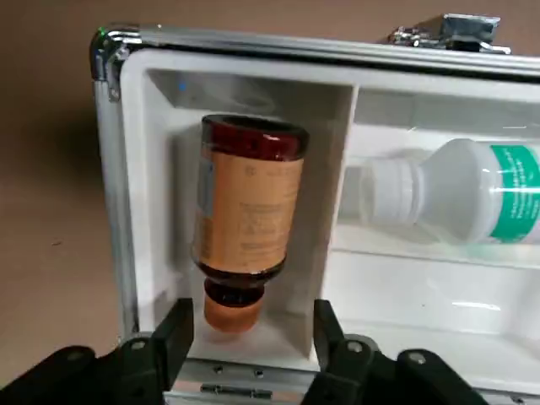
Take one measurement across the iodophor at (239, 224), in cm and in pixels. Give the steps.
Real span ~ 3.9 cm
Edge pixels: (197, 222), (291, 227)
Span in the image = sqrt((291 - 197)**2 + (227 - 222)**2) = 94 px
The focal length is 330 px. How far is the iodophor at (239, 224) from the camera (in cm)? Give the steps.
Depth = focal length * real span / span in the image = 330 * 3.9 / 94 = 13.7 cm
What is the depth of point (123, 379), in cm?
8.2
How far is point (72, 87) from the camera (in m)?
0.231
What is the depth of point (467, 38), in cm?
10.3
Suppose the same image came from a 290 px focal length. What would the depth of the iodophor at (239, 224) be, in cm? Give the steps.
Depth = focal length * real span / span in the image = 290 * 3.9 / 94 = 12.0 cm
